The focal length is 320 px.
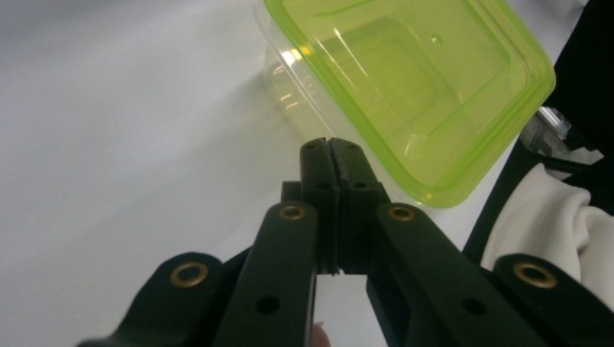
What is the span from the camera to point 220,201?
126mm

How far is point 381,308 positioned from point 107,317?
86 millimetres

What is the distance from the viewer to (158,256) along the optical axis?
0.366 ft

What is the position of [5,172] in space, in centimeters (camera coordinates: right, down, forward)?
(-9.7, 0.0, 10.1)

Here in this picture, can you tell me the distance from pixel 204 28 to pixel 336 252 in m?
0.13

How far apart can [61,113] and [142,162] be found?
3.2 cm

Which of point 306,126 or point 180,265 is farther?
point 306,126

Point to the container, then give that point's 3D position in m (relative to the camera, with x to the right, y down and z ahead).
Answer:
[413,93], at (0.068, -0.052, 0.202)

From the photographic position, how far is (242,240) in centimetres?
12.6

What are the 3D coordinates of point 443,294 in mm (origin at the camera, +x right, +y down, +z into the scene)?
(23, 20, 52)

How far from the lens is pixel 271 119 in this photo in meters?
0.15

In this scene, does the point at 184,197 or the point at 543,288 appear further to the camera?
the point at 184,197

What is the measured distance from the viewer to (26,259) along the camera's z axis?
3.80 inches

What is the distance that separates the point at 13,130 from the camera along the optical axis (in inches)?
4.14

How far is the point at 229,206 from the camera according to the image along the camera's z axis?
5.01 inches

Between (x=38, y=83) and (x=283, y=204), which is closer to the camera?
(x=283, y=204)

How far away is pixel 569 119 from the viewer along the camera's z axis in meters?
1.42

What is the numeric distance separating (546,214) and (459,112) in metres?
0.20
